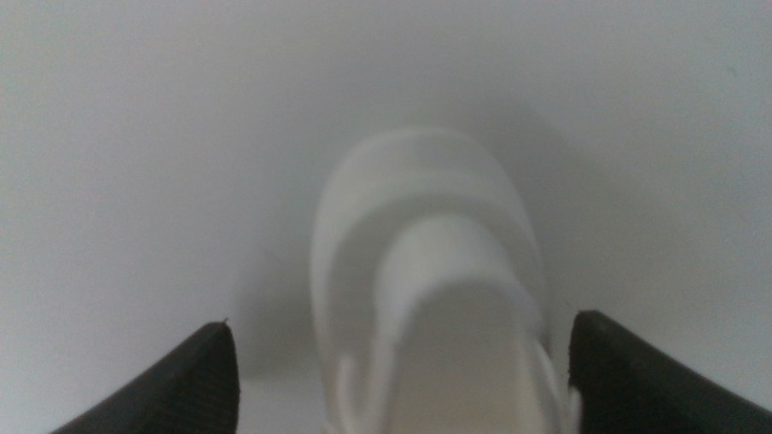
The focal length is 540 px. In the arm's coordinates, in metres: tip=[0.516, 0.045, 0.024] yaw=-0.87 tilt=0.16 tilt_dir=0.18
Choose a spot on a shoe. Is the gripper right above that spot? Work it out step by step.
Shoe: pixel (428, 303)
Spot straight below the gripper: (408, 348)
Error right in the picture ≈ 0.004 m
Error up in the picture ≈ 0.010 m
Picture right, in the arm's axes = (cos(yaw), sin(yaw)) = (cos(-0.87), sin(-0.87)) = (0.645, -0.764)
Picture up, in the arm's axes = (-sin(yaw), cos(yaw)) = (0.764, 0.645)
Move = error right · picture right + error up · picture up = 0.004 · (0.645, -0.764) + 0.010 · (0.764, 0.645) = (0.010, 0.003) m
Target = tip + move = (0.516, 0.045) + (0.010, 0.003) = (0.526, 0.048) m
Distance to move = √(0.010² + 0.003²) = 0.010 m
Lined up (within 0.02 m)? 0.010 < 0.02, so yes
